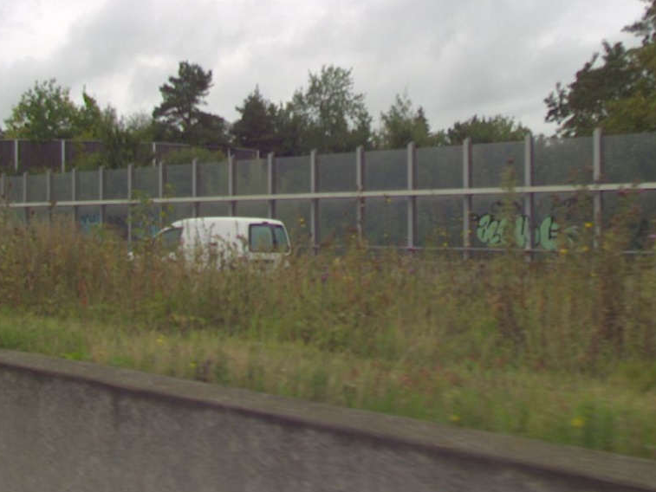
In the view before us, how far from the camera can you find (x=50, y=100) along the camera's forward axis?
75.0 m

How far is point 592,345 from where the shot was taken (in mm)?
4267

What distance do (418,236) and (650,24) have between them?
38719 mm

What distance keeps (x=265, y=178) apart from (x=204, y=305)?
25830mm

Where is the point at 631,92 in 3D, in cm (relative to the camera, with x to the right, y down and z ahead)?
(1340, -668, 3905)

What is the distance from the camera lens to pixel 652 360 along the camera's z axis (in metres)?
3.80

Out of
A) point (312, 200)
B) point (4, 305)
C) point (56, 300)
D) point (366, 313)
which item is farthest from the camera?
point (312, 200)

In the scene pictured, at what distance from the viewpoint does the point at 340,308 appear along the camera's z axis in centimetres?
546

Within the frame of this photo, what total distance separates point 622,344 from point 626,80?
41.9m

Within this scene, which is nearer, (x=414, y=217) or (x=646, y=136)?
(x=414, y=217)

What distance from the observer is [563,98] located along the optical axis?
42.8 metres

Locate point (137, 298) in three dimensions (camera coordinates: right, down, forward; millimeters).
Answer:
(-1501, 397, 6710)

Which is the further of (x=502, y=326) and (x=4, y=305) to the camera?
(x=4, y=305)

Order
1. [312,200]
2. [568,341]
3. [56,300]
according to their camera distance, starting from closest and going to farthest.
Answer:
[568,341] < [56,300] < [312,200]

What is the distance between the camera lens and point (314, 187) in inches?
1188

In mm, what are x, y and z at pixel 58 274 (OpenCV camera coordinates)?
(-2390, 238, 7512)

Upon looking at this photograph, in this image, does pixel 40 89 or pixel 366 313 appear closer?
pixel 366 313

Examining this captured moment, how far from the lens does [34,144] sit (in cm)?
7333

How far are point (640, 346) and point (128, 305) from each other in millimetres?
3685

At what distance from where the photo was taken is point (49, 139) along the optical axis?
243ft

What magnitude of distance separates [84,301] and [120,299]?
1.07 feet

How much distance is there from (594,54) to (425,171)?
54.6ft

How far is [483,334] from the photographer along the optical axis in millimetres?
4500
